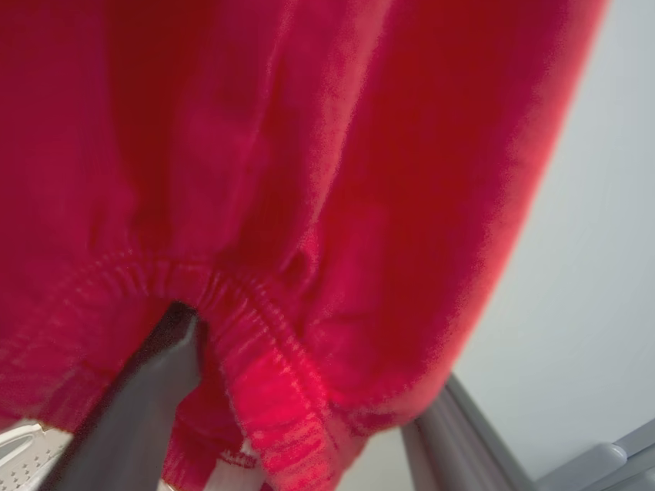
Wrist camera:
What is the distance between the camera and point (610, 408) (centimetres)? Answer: approximately 56.9 centimetres
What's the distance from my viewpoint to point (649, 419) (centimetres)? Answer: approximately 55.2 centimetres
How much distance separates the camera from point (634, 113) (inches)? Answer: approximately 18.0 inches
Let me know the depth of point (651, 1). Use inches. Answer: approximately 16.4 inches
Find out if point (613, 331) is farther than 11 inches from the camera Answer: yep
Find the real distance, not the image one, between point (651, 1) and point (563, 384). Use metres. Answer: approximately 0.480 metres
